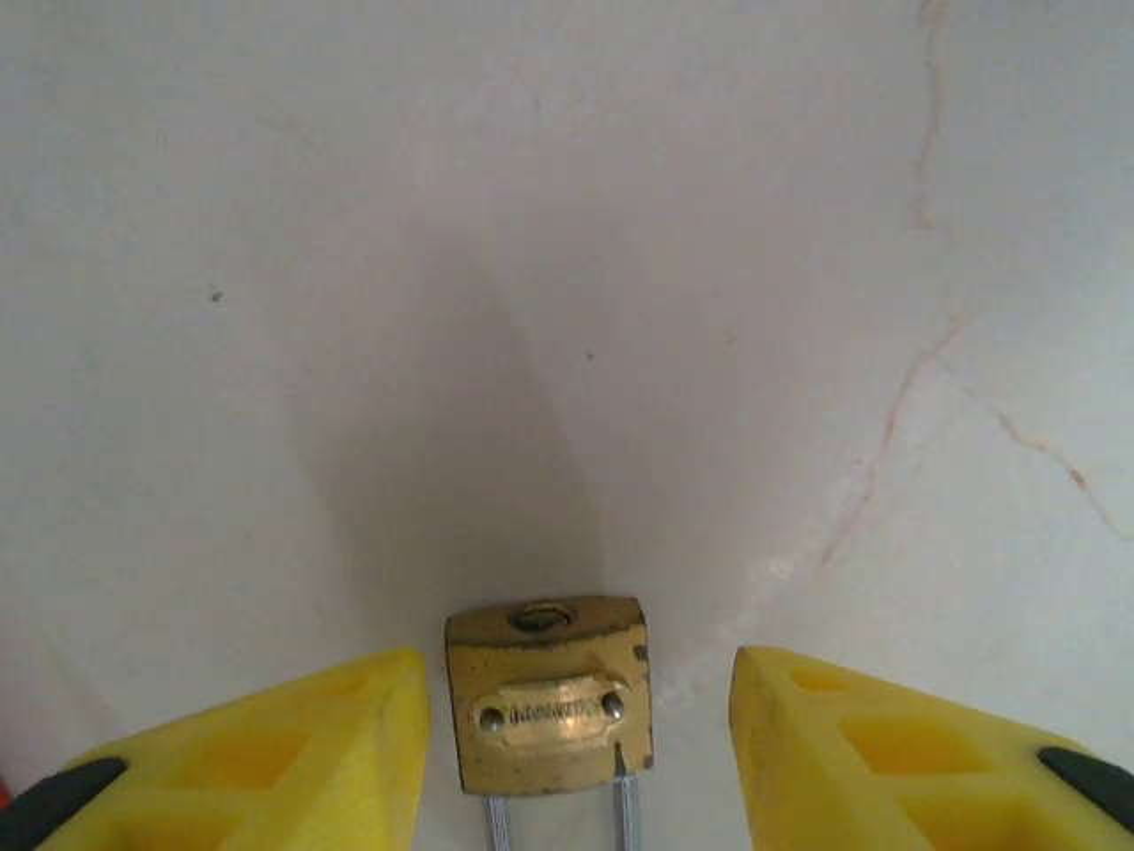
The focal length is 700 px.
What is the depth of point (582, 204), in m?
0.099
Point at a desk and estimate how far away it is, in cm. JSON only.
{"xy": [266, 266], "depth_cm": 9.7}
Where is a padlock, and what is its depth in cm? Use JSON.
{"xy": [546, 695], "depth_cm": 9.7}
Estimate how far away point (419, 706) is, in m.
0.090
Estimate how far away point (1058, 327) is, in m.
0.108
